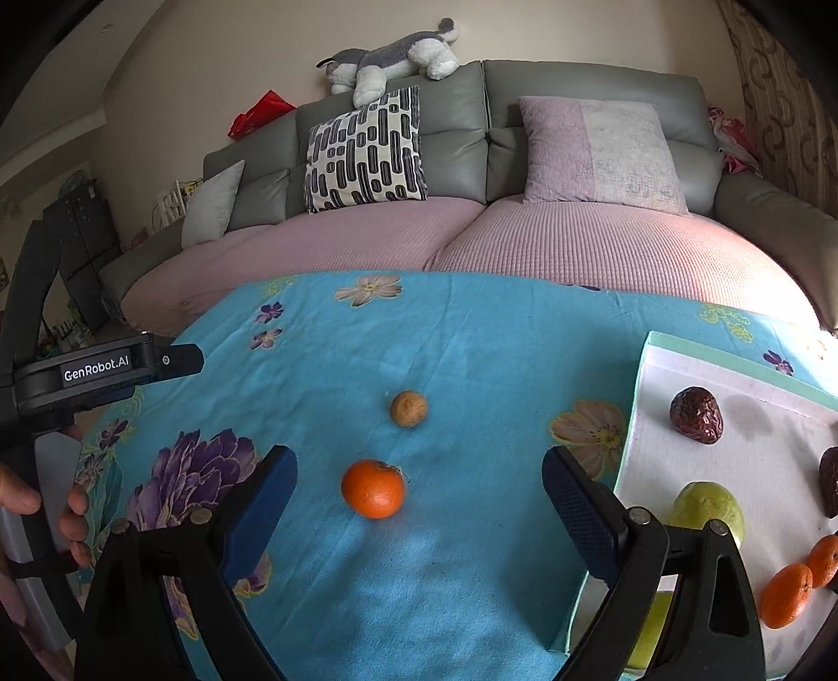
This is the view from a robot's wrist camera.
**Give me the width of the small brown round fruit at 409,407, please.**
approx. 2.6 cm

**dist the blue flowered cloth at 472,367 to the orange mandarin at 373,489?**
approx. 13.5 cm

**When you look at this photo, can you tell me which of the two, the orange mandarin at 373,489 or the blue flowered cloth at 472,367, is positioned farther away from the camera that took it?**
the blue flowered cloth

